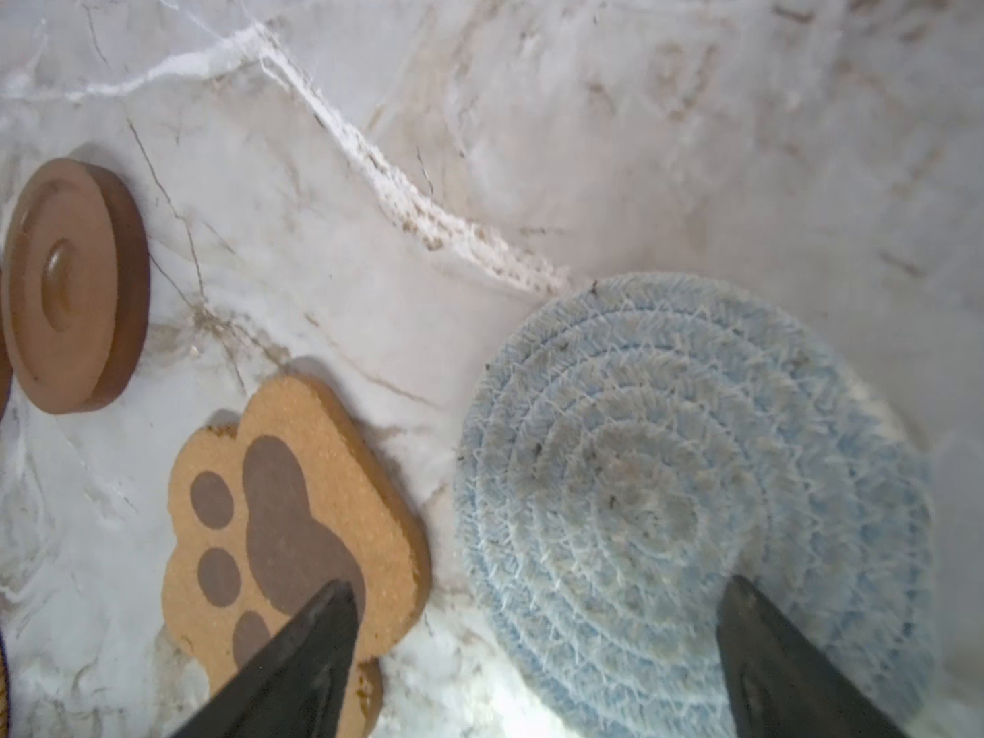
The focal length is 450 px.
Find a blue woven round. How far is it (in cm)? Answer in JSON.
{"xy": [679, 450], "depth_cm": 10.3}
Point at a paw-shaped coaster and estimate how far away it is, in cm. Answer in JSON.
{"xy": [288, 511], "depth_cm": 15.0}
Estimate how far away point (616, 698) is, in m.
0.108
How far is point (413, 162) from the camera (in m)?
0.137
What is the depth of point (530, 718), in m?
0.121
